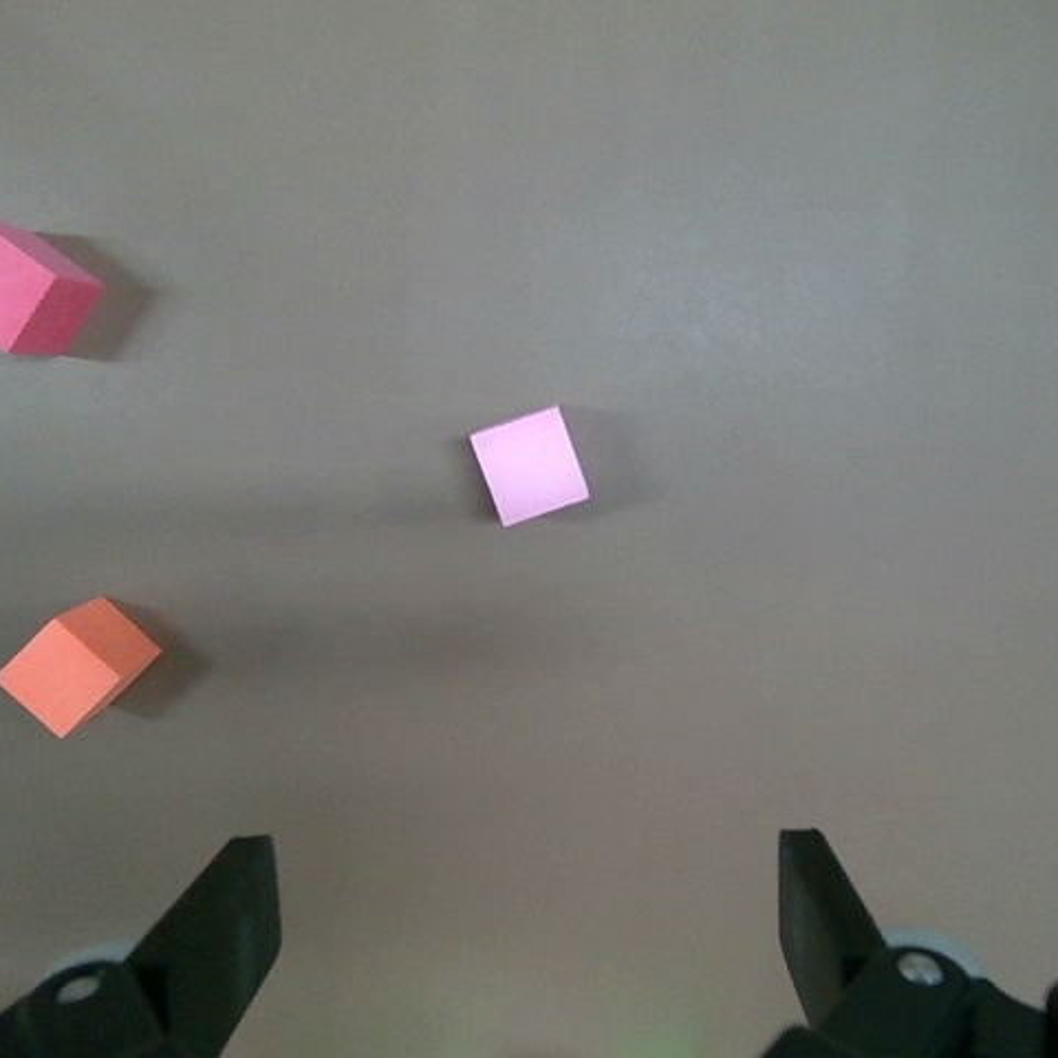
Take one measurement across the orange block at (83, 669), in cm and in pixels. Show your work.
Actual size ≈ 6.6 cm
Edge pixels: (41, 628), (113, 699)
Apparent size = sqrt((113 - 41)^2 + (699 - 628)^2) = 101 px
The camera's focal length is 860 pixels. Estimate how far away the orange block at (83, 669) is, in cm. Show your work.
Depth = focal length * actual size / apparent size = 860 * 6.6 / 101 = 56.2 cm
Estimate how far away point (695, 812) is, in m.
0.65
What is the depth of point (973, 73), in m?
0.56
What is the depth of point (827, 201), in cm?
57.1
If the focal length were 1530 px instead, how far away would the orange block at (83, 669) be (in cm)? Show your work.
Depth = focal length * actual size / apparent size = 1530 * 6.6 / 101 = 100.0 cm
